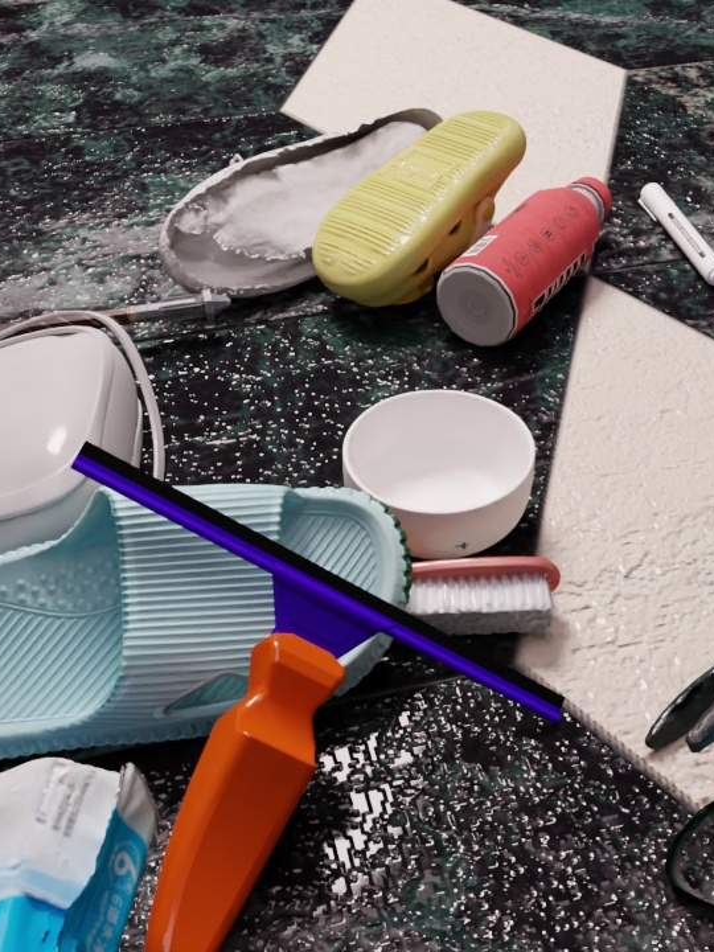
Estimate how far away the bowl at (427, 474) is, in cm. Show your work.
Edges: (342, 471), (533, 471)
Actual span parallel to the image plane ≈ 10.5 cm
Span in pixels = 533 − 342 = 191 px
Focal length ≈ 1210 px
Distance = focal length × actual span / span in pixels = 1210 × 10.5 / 191 = 66.5 cm
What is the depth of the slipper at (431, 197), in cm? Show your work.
Edges: (334, 294), (511, 117)
Actual span parallel to the image plane ≈ 17.6 cm
Span in pixels = √((511 − 334)² + (294 − 117)²) = 250 px
Distance = focal length × actual span / span in pixels = 1210 × 17.6 / 250 = 85.2 cm
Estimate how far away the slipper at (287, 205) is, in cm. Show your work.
Edges: (184, 196), (440, 121)
Actual span parallel to the image plane ≈ 19.4 cm
Span in pixels = √((440 − 184)² + (196 − 121)²) = 267 px
Distance = focal length × actual span / span in pixels = 1210 × 19.4 / 267 = 87.9 cm
